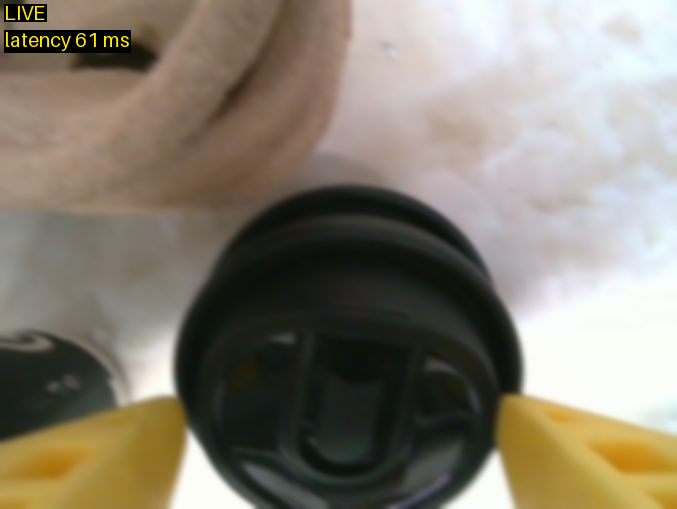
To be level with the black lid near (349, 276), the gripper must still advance 1.1 centimeters.
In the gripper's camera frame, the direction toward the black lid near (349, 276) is up.
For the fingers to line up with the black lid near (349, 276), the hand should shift 0.2 centimeters right.
